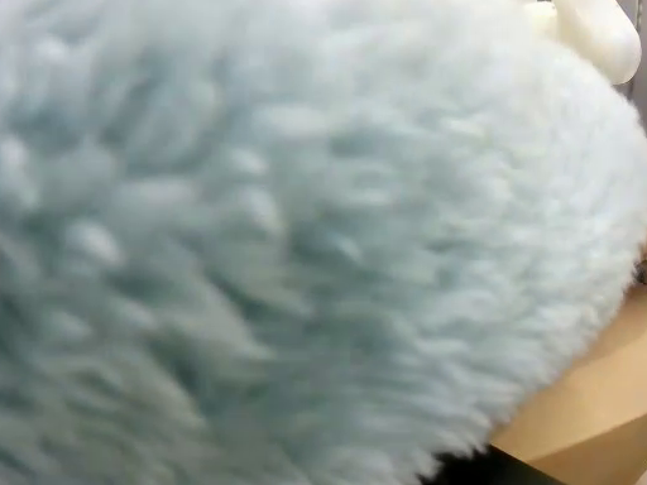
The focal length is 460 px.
Q1. If I'm looking through this camera, how far away is the spot at pixel column 594, row 27 (millimetres)? Answer in a sentence.
A1. From the viewpoint of this photo, the spot at pixel column 594, row 27 is 496 mm away.

Q2. Say the depth of the spot at pixel column 632, row 368. (in millimetres) Answer in a sentence.
A2. The camera depth at the spot at pixel column 632, row 368 is 169 mm.

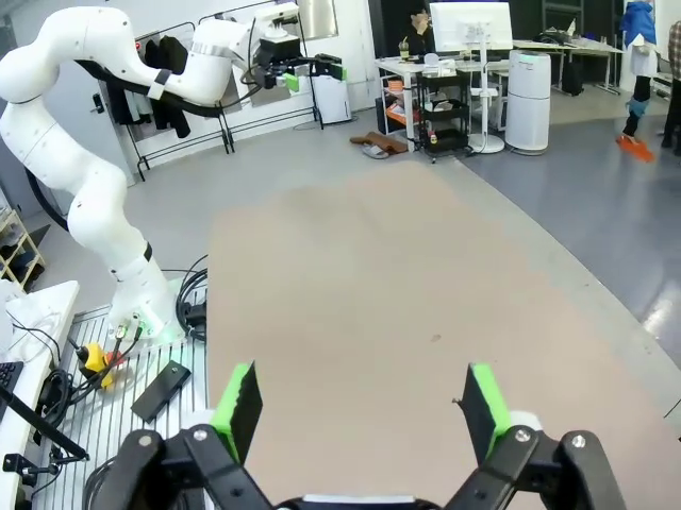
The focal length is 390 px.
Q3. If I'm looking through this camera, how far away is the bare tabletop at pixel column 341, row 287 (millimetres)? Answer in a sentence.
A3. From the viewpoint of this photo, the bare tabletop at pixel column 341, row 287 is 672 mm away.

Q4. Say the depth of the spot at pixel column 285, row 316. (in millimetres) Answer in a sentence.
A4. The camera depth at the spot at pixel column 285, row 316 is 636 mm.

